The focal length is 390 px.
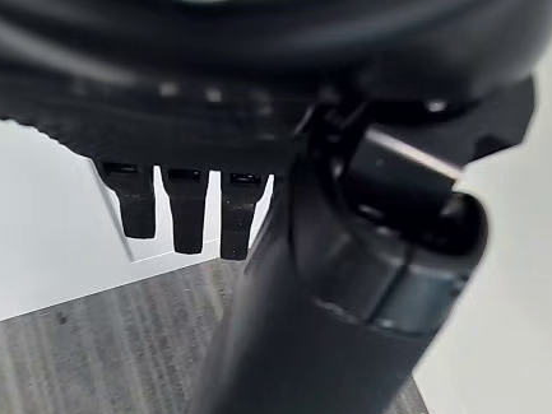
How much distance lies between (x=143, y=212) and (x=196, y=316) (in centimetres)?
53.3

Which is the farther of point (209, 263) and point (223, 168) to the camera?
point (209, 263)

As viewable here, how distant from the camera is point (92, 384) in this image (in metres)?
0.55

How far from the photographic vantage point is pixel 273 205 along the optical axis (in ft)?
0.21

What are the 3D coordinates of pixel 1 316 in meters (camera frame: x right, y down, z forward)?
(-0.415, 0.165, 0.545)

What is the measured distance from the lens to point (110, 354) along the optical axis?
57.3 cm

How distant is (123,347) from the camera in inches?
22.92

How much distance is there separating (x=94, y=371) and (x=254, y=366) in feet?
2.00

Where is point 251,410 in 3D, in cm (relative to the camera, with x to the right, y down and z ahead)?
(-0.5, 3.9, 6.9)

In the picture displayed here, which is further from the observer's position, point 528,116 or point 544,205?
point 544,205

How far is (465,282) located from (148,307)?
0.62m

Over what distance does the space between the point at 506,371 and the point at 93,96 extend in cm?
58.8

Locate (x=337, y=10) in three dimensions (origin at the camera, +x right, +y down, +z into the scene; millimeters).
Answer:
(7, -21, 47)

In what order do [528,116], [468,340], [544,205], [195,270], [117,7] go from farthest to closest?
[195,270] > [468,340] > [544,205] > [528,116] > [117,7]

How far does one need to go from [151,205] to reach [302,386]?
89 mm

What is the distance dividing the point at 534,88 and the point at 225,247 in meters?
0.10

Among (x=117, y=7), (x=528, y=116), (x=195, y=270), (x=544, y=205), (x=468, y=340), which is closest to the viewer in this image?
(x=117, y=7)

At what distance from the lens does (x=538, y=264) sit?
41.4 cm

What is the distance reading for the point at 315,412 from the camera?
2.58 inches

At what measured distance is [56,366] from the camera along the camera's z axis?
550 millimetres

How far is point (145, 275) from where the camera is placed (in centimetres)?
62.4

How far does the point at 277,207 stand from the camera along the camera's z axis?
64 millimetres

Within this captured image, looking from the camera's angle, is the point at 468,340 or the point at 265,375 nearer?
the point at 265,375
